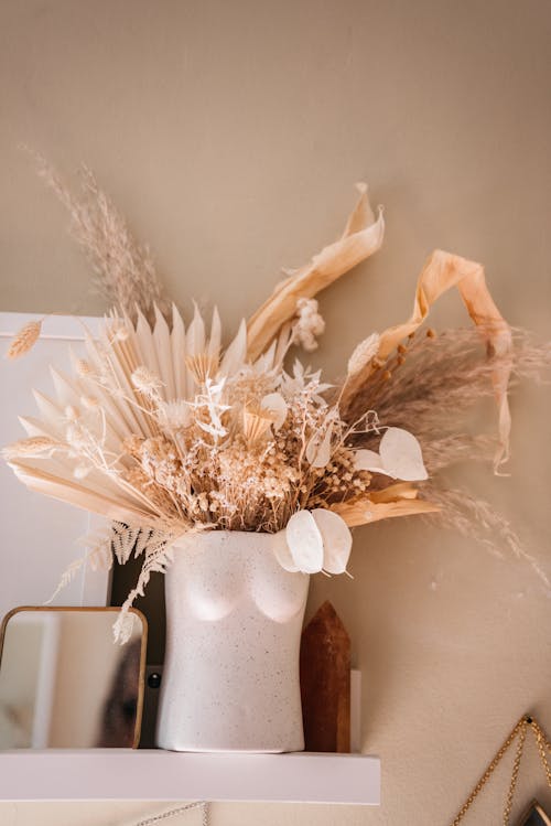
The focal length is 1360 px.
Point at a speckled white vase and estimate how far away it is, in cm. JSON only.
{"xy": [231, 645], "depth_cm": 104.0}
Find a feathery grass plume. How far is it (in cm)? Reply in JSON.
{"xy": [108, 245], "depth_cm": 123.0}
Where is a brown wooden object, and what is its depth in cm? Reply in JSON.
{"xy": [326, 683], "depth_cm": 113.0}
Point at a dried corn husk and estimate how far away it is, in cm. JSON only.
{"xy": [481, 315], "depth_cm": 122.2}
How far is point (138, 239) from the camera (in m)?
1.270
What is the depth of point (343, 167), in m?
1.307
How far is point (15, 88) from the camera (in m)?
1.298
